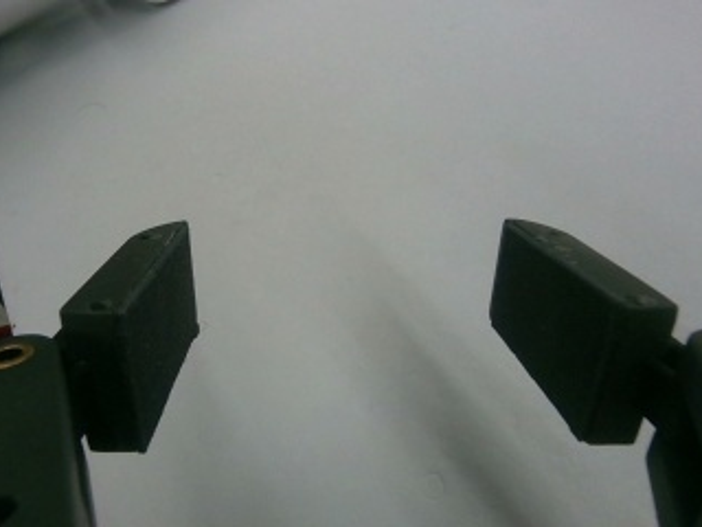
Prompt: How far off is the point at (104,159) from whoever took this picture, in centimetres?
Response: approximately 24.0 centimetres

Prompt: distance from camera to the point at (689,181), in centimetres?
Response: approximately 16.9 centimetres

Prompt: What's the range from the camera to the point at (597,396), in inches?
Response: approximately 3.1 inches

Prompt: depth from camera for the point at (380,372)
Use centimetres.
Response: approximately 15.2 centimetres

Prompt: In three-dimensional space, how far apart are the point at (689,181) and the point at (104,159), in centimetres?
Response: approximately 25.4 centimetres

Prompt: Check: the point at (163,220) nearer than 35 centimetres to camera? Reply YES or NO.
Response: YES

